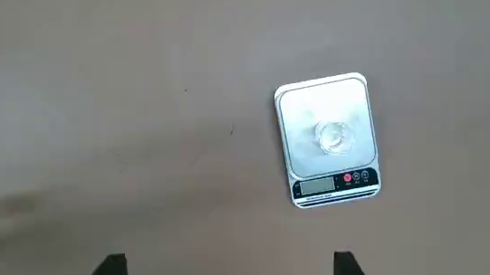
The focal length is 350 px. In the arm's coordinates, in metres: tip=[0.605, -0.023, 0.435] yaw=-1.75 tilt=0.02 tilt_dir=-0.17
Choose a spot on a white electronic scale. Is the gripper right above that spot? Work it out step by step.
White electronic scale: at (326, 137)
Going straight down, the gripper lands at: (248, 140)
Error right in the picture ≈ 0.122 m
Error up in the picture ≈ 0.007 m
Picture right, in the arm's axes = (cos(yaw), sin(yaw)) = (cos(-1.75), sin(-1.75)) = (-0.178, -0.984)
Picture up, in the arm's axes = (-sin(yaw), cos(yaw)) = (0.984, -0.178)
Move = error right × picture right + error up × picture up = 0.122 × (-0.178, -0.984) + 0.007 × (0.984, -0.178) = (-0.015, -0.121) m
New position = tip + move = (0.605, -0.023) + (-0.015, -0.121) = (0.590, -0.144) m
Distance to move = √((-0.015)² + (-0.121)²) = 0.122 m
Lined up (within 0.02 m)? 0.122 ≥ 0.02, so no
